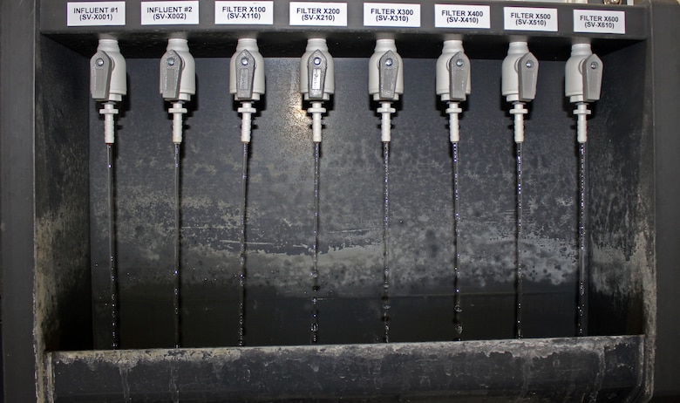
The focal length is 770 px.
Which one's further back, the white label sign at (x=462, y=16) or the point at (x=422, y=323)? point at (x=422, y=323)
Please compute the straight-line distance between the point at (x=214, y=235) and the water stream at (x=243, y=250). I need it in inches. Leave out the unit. 1.4
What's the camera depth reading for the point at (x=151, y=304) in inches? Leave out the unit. 32.6
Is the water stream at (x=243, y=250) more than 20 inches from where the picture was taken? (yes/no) Yes.
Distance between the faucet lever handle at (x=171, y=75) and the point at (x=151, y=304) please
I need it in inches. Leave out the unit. 10.1
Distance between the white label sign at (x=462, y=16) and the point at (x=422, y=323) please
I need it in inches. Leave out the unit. 13.1
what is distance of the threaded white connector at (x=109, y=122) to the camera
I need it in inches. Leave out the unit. 29.7
